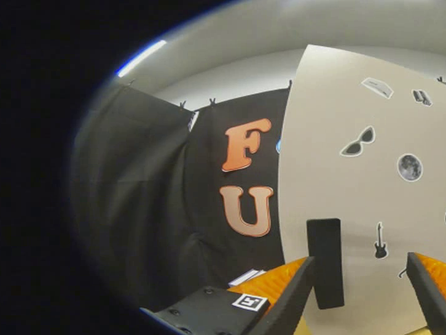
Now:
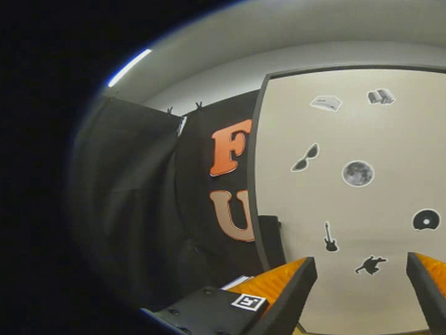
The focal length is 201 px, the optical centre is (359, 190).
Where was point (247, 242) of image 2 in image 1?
[255, 237]
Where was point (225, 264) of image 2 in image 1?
[230, 259]
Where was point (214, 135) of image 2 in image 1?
[227, 132]
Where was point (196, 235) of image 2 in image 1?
[201, 232]
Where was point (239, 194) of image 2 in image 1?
[252, 190]
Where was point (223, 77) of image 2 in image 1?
[233, 75]
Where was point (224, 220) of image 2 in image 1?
[233, 215]
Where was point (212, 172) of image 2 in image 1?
[225, 168]
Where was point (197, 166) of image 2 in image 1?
[208, 161]
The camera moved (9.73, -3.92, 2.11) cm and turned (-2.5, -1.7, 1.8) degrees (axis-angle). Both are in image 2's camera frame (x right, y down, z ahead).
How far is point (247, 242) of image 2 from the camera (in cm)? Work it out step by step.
Same point in image 1: (255, 237)
Lens distortion: too large to triangulate
Estimated depth: about 82.0 cm
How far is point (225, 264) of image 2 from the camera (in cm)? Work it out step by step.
Same point in image 1: (230, 259)
Lens distortion: too large to triangulate
Estimated depth: about 83.9 cm
